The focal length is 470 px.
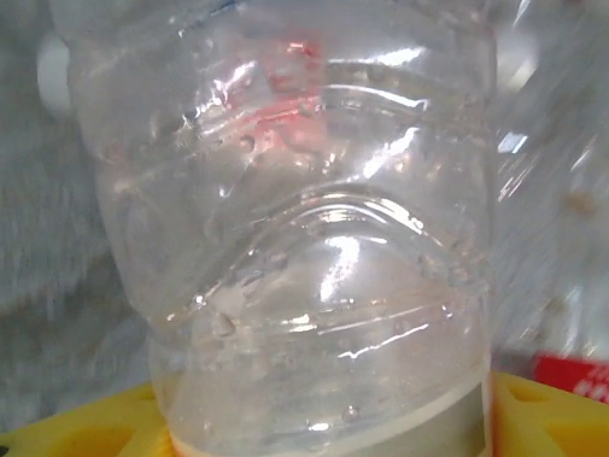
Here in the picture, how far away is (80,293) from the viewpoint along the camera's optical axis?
0.23 metres

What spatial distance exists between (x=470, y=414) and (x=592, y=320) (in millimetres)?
244

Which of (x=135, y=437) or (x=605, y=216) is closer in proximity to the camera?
(x=135, y=437)

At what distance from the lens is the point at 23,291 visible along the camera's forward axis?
0.23 meters

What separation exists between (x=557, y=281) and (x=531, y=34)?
0.517ft

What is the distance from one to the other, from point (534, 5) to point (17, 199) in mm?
324

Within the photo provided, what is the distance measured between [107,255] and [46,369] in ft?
0.19

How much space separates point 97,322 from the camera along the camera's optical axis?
0.23 metres

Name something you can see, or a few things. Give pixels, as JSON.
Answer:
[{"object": "clear plastic bottle", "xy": [316, 234]}]

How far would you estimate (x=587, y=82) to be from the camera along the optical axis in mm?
291

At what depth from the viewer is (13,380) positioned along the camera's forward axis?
22.4 cm

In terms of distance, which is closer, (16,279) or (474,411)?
(474,411)

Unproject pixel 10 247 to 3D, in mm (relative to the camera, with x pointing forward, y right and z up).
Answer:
(234, -141, -9)

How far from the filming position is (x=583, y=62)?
29.3 centimetres

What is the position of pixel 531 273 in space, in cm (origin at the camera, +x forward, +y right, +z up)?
(26.3, 13.0, -2.6)

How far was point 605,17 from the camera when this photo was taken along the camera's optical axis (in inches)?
11.86

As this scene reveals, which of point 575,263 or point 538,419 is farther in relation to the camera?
point 575,263

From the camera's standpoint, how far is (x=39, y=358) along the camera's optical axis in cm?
22.7
